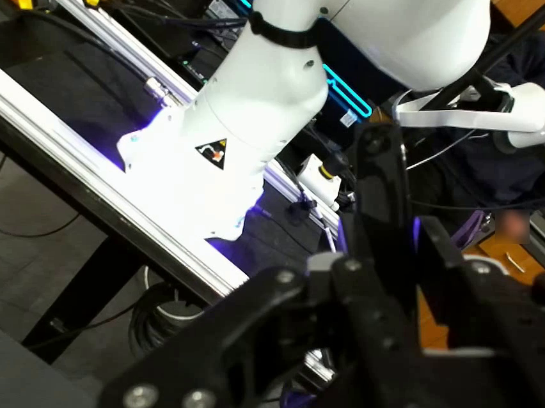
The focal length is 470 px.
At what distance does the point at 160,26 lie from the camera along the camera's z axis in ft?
2.52

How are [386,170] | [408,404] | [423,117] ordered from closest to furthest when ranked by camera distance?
[408,404]
[386,170]
[423,117]

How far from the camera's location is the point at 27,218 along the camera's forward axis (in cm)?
139.8

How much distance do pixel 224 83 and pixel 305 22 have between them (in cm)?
10.4

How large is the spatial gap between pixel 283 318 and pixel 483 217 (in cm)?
171.4

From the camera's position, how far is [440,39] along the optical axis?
1.331ft

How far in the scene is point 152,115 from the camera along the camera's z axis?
0.65m

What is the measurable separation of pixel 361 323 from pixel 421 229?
2.93 inches

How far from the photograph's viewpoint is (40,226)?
1.37 meters

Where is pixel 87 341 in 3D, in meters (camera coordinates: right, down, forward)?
(-0.501, 0.376, 1.329)

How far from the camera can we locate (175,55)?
2.445ft

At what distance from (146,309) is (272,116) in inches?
13.94

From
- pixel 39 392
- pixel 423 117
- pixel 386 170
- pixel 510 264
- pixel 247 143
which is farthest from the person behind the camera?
pixel 510 264

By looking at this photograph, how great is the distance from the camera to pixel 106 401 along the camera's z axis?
3.28 inches

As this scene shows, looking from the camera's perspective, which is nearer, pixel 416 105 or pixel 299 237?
pixel 299 237

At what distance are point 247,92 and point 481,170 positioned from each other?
1.28m

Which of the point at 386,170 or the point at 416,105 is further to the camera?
the point at 416,105

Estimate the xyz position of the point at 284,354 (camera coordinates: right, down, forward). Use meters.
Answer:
(0.003, 0.038, 0.119)

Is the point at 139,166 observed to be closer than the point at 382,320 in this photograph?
No

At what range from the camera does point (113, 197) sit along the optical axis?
50.7cm

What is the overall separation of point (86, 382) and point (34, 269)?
13.49 inches

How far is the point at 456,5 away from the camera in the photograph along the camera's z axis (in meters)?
0.39

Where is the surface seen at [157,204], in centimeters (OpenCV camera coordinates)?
(-12.4, 0.1, 52.3)
